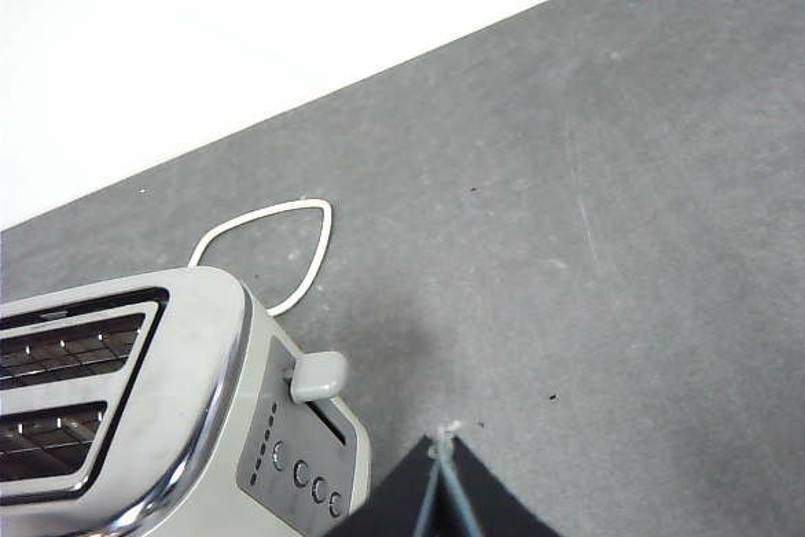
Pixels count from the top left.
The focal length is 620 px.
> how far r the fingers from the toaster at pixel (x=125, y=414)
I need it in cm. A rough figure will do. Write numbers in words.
twenty centimetres
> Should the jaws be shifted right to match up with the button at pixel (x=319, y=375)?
no
